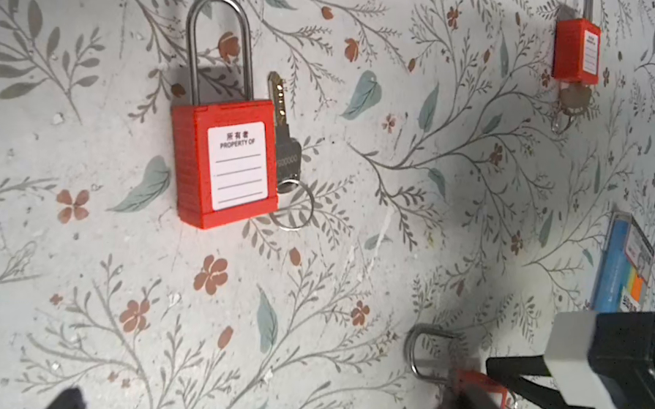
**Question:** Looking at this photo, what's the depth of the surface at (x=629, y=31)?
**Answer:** 0.532 m

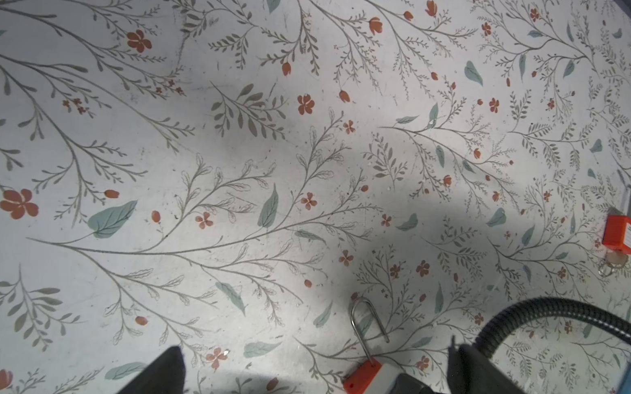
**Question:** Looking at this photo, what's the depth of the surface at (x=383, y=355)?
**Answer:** 0.271 m

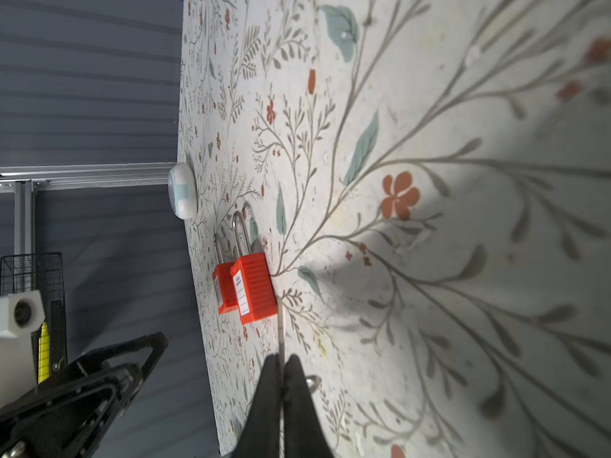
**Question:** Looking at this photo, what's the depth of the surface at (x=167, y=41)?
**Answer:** 0.439 m

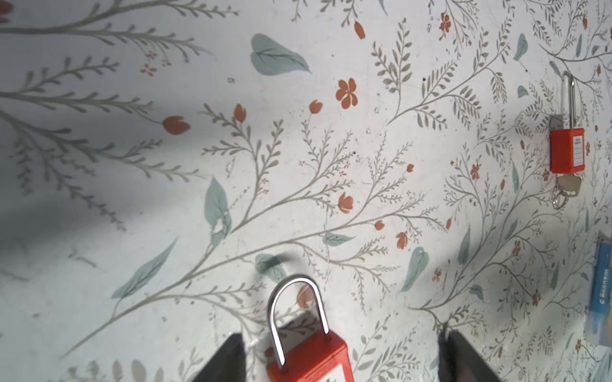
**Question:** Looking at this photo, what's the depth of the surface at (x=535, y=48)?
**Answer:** 0.288 m

